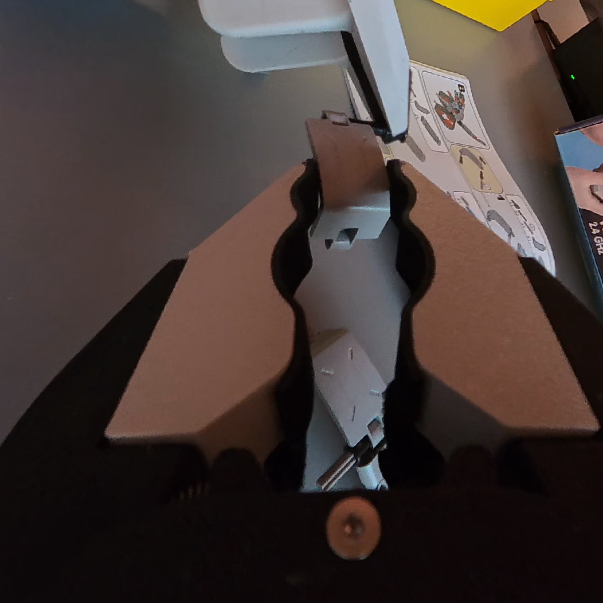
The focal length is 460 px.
Relative to the camera, pixel (297,488) sits at a depth of 7 inches.
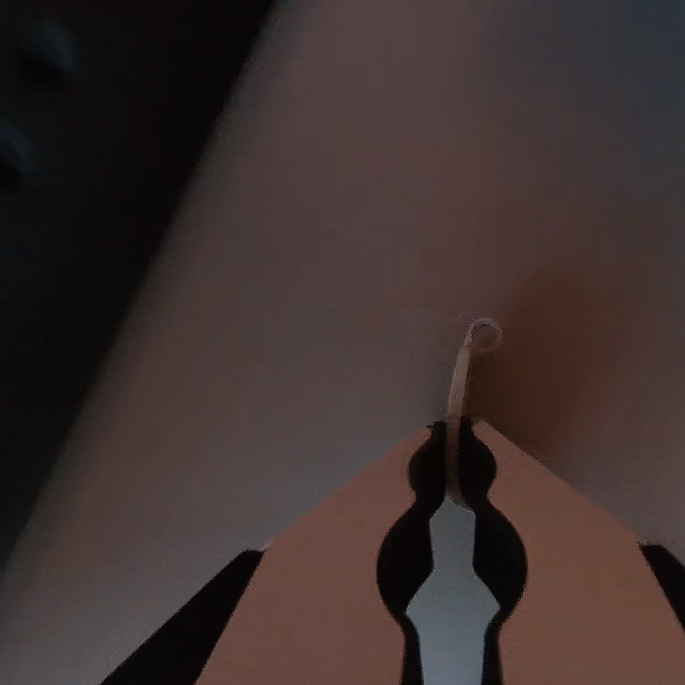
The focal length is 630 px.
Relative to the camera, pixel (59,9) sits at a depth of 6 inches.
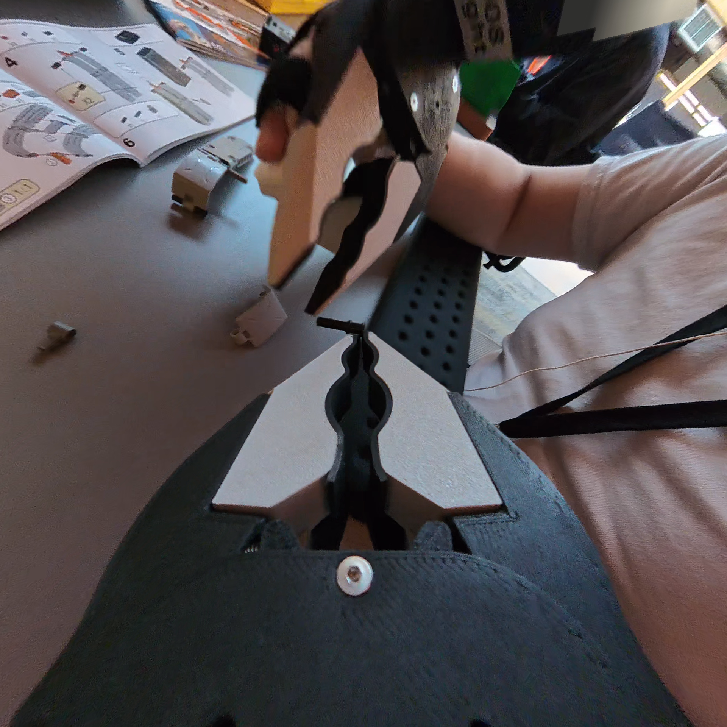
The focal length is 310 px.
Relative to the camera, pixel (571,470) sits at a depth of 8 inches.
